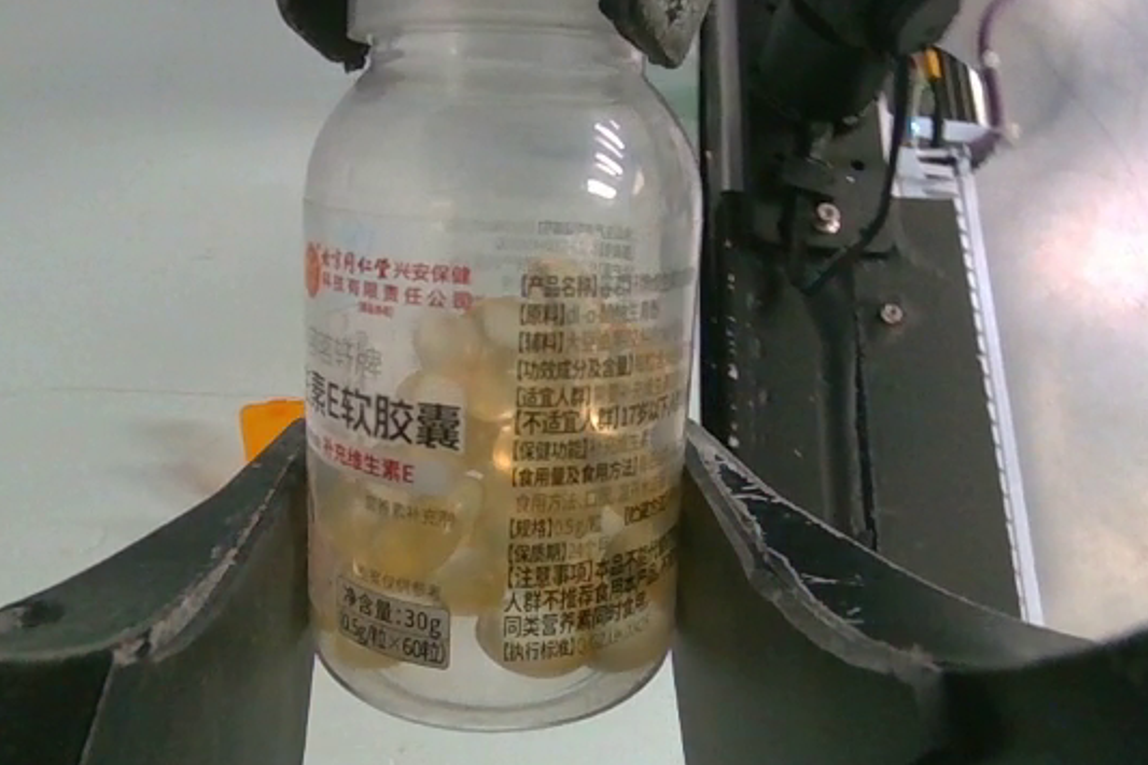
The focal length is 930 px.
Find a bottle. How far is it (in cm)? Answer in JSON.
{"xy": [500, 205], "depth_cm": 10.0}
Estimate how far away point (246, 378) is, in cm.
40.6
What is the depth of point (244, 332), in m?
0.41
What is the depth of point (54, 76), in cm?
47.0
